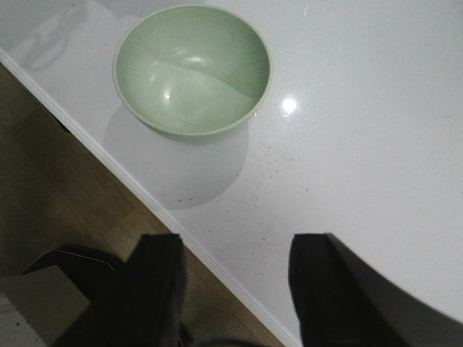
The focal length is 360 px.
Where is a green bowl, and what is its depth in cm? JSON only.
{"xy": [192, 69], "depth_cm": 35.2}
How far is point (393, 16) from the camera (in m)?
0.418
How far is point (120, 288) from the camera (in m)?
0.086
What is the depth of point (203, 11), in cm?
32.5
